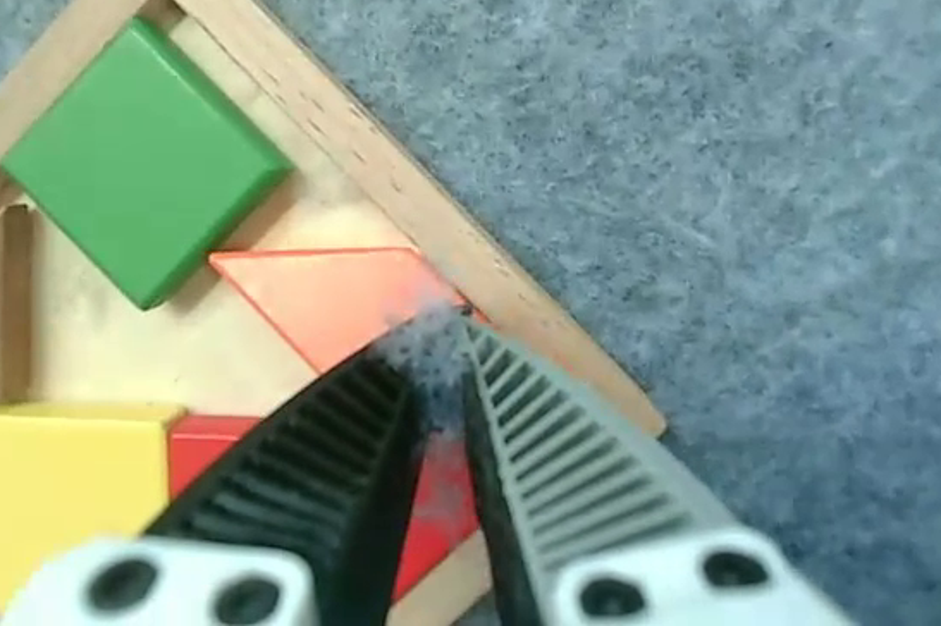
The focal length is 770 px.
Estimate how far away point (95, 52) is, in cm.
13.0
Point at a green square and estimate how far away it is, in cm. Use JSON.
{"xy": [145, 162], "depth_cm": 12.9}
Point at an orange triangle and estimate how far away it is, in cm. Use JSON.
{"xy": [329, 300], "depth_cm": 12.9}
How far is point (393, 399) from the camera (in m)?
0.105
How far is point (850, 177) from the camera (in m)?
0.131
